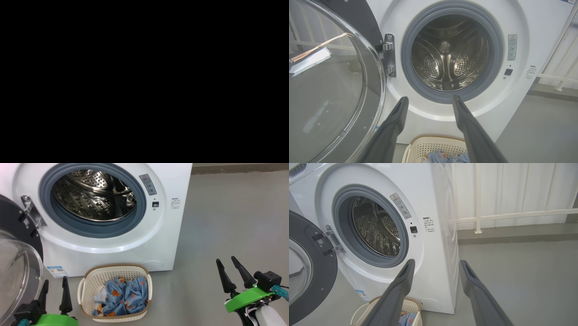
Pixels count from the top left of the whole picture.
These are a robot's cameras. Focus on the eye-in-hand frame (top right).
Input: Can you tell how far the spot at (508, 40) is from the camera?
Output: 320 millimeters
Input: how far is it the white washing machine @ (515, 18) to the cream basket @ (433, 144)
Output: 544 millimeters
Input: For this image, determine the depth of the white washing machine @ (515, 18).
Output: 289 millimeters
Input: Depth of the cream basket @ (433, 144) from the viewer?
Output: 498 millimeters
